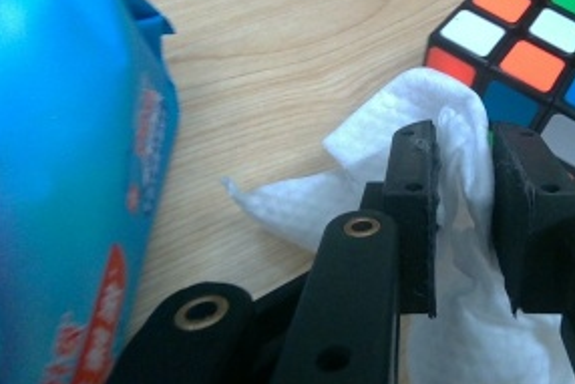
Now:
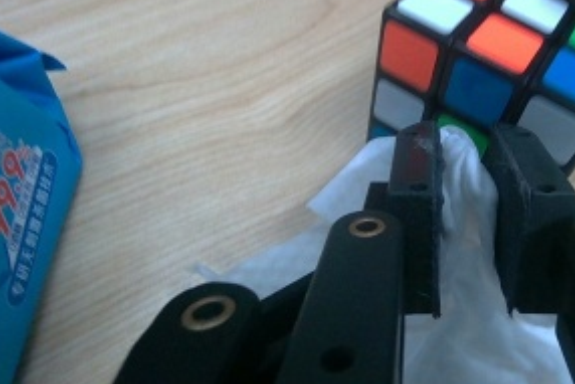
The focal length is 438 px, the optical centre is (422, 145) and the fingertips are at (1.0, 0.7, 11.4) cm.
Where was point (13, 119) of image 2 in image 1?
[148, 65]
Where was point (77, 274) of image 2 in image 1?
[179, 206]
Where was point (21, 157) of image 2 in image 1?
[152, 98]
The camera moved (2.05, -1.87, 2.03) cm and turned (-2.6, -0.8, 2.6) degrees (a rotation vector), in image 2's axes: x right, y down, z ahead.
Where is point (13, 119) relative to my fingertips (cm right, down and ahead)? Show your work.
Match in image 1: (148, 65)
Lens distortion: small
Corrected for the turn = (148, 65) rotated by (2.6, 0.8, -2.6) degrees = (150, 58)
Parallax in x = 150 - 13 = 137 px
Pixels from centre = 150 - 422 = -272 px
Depth = (focal length × move right - pixels from centre × move ahead) / parallax = (438 × 2.05 - (-272) × 2.03) / 137 = (897.9 - (-552.16)) / 137 = 1450.06 / 137 = 10.6 cm
Right of the camera = (x - centre x) × depth / focal length = (13 - 422) × 10.6 / 438 = -9.9 cm
Down from the camera = (y - centre y) × depth / focal length = (119 - 145) × 10.6 / 438 = -0.6 cm
Offset = (right, down, depth) - fingertips = (-9.9, -0.6, 10.6) - (1.0, 0.7, 11.4) = (-10.9, -1.3, -0.8) cm
Between the fingers? no
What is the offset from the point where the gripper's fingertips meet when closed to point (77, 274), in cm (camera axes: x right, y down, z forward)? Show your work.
Match in image 1: (179, 206)
Lens distortion: small
Corrected for the turn = (179, 206) rotated by (2.6, 0.8, -2.6) degrees = (191, 196)
Parallax in x = 191 - 77 = 114 px
Pixels from centre = 191 - 422 = -231 px
Depth = (focal length × move right - pixels from centre × move ahead) / parallax = (438 × 2.05 - (-231) × 2.03) / 114 = (897.9 - (-468.93)) / 114 = 1366.83 / 114 = 12.0 cm
Right of the camera ≈ -9.6 cm
Down from the camera ≈ 3.6 cm
Offset = (right, down, depth) - fingertips = (-9.6, 3.6, 12.0) - (1.0, 0.7, 11.4) = (-10.6, 2.9, 0.6) cm
Between the fingers? no
